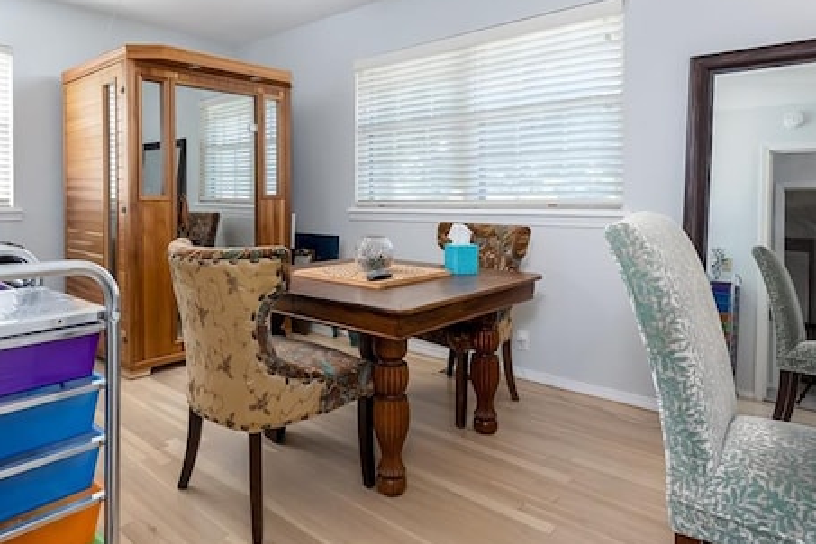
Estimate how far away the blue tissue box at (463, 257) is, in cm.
264.8
